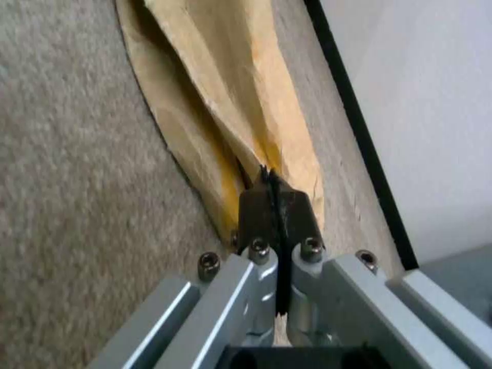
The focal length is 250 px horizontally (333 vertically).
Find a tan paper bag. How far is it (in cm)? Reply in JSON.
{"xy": [240, 113], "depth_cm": 16.9}
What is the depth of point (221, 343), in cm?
6.4
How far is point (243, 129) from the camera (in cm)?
16.9
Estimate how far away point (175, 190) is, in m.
0.160
